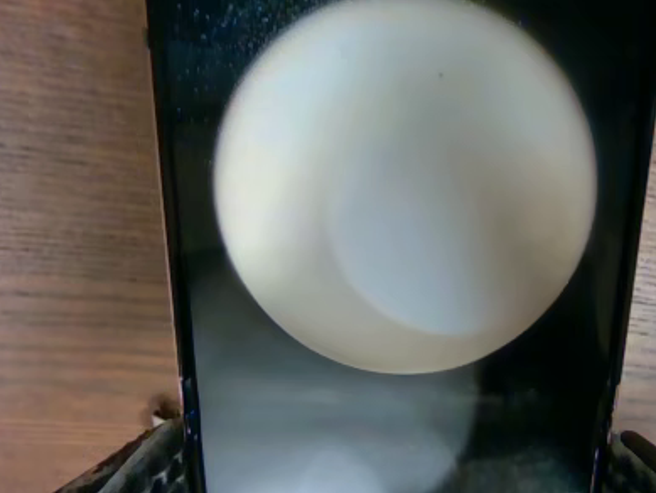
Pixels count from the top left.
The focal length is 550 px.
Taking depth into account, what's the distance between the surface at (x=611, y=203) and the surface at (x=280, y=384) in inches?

2.1

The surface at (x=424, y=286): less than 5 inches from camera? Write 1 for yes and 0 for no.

1

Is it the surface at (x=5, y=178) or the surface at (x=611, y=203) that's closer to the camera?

surface at (x=611, y=203)

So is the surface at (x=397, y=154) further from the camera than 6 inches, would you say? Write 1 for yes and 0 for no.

0

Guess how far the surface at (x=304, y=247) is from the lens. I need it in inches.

2.9

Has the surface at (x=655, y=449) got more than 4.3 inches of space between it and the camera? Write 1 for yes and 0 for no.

0

